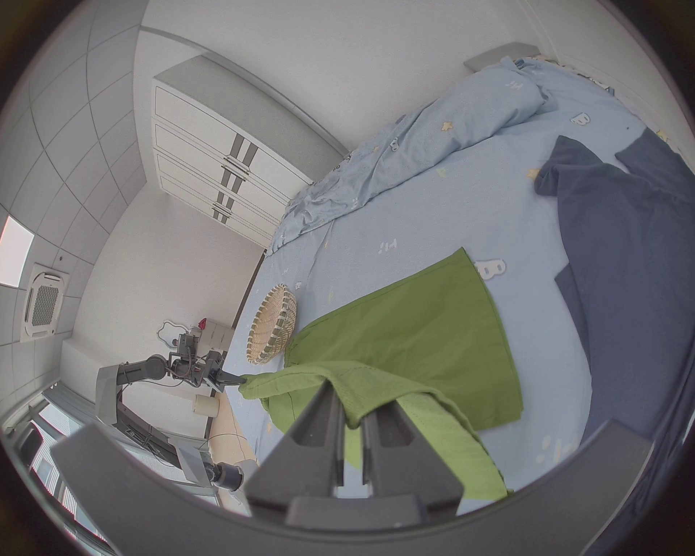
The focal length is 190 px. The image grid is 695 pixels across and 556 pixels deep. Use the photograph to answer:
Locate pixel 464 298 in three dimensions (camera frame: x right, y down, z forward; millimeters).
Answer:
(168, 28, 239)

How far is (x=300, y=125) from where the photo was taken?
4.094 feet

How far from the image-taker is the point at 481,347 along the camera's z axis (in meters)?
0.19

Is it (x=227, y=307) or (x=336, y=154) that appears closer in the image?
(x=336, y=154)

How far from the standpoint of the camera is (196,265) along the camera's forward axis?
2794 mm

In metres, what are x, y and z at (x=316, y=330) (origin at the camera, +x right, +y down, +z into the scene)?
(-0.076, 0.132, 0.471)

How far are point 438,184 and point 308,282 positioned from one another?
0.49 m

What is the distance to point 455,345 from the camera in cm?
21.8

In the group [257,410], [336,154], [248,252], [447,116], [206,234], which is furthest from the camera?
[248,252]

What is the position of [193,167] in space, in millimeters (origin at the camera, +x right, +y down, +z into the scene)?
(-1423, -1039, 1276)

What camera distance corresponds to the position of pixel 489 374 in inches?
6.67

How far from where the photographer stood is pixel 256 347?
591 millimetres

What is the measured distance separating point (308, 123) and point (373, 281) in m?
1.60

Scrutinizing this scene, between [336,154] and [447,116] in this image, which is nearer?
[447,116]

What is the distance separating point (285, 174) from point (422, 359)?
1.48m

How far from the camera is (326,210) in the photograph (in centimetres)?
75.5

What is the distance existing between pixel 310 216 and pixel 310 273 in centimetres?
34.9

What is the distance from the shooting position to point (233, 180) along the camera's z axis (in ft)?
4.60

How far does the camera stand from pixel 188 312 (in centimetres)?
263.9

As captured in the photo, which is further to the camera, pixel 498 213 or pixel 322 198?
pixel 322 198

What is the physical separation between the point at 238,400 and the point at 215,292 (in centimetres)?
300.3

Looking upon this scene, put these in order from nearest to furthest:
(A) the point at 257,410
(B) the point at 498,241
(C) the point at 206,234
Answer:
(B) the point at 498,241 → (A) the point at 257,410 → (C) the point at 206,234

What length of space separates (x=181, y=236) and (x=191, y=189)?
1.63 meters
